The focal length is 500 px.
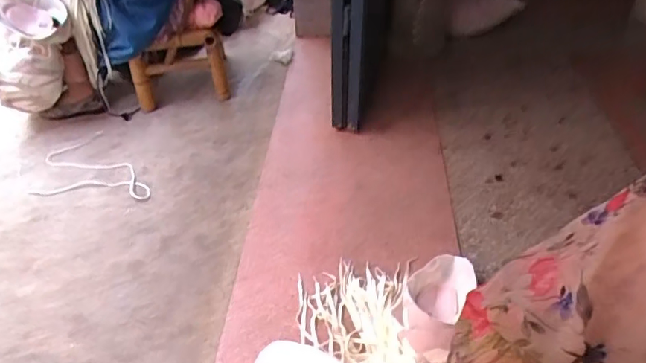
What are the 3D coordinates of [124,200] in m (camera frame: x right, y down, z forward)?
(-0.546, 0.052, 1.387)

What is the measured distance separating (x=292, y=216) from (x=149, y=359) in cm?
46.4

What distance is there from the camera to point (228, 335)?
39.58 inches

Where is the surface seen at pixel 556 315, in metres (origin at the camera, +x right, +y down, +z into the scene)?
(0.130, 0.074, 0.278)

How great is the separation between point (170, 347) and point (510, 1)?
7.028 ft

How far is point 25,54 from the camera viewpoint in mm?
1487

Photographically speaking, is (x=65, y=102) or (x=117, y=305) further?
(x=65, y=102)

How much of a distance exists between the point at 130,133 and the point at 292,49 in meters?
0.681

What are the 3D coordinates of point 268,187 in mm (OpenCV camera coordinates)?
(-151, 18, 1387)

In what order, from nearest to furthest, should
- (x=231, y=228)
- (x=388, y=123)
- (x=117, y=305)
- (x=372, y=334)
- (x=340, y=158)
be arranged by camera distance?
(x=372, y=334)
(x=117, y=305)
(x=231, y=228)
(x=340, y=158)
(x=388, y=123)

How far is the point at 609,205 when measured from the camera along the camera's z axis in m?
0.291

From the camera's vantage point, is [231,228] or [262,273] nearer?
[262,273]

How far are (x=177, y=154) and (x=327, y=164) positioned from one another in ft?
1.533

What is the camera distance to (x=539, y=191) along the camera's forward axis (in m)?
1.359

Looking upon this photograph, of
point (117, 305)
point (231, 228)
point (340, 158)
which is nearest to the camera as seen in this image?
point (117, 305)

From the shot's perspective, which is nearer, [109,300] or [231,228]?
[109,300]

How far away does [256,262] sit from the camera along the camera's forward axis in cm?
114.9

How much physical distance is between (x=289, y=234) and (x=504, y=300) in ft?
3.103

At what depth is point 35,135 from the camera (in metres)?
1.668

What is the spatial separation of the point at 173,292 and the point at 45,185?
24.61 inches

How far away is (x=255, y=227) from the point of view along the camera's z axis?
1242mm

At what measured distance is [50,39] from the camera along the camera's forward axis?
1.495 meters

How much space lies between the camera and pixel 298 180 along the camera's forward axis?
4.558 feet
